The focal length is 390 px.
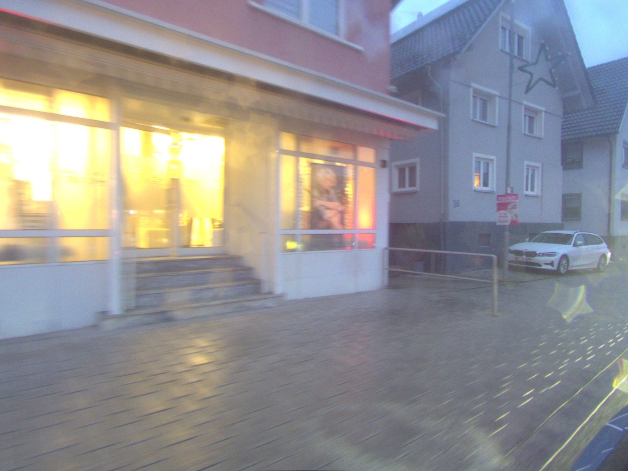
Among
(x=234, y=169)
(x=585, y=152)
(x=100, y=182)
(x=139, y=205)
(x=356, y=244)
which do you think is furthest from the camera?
(x=585, y=152)

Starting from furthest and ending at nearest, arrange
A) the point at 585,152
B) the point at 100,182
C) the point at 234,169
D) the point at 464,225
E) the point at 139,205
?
the point at 585,152
the point at 464,225
the point at 234,169
the point at 139,205
the point at 100,182

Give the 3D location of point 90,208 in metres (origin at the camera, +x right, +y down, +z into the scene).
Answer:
(-2.84, -0.33, 4.88)

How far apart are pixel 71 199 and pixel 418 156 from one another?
1174 centimetres

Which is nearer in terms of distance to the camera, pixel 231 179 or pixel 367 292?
pixel 231 179

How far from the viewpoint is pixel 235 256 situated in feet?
22.5

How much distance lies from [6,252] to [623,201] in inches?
1018

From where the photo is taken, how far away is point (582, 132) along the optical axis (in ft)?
69.8

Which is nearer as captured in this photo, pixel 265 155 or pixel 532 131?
pixel 265 155

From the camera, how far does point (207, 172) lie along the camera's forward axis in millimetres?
6964

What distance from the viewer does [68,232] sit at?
4723 millimetres

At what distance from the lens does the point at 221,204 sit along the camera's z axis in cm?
714

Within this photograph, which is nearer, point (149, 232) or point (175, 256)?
point (175, 256)

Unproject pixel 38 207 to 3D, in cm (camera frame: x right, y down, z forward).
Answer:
(-347, -33, 483)

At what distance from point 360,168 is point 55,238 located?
5.62m

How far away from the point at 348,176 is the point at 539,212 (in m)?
11.0

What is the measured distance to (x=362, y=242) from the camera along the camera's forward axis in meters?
8.13

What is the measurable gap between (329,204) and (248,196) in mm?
1585

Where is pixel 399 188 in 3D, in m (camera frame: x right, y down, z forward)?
(3.28, -1.75, 15.02)

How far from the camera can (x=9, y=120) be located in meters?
4.31

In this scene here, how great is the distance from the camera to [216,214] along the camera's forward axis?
7.15 meters

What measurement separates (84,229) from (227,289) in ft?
7.10

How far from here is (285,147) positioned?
263 inches
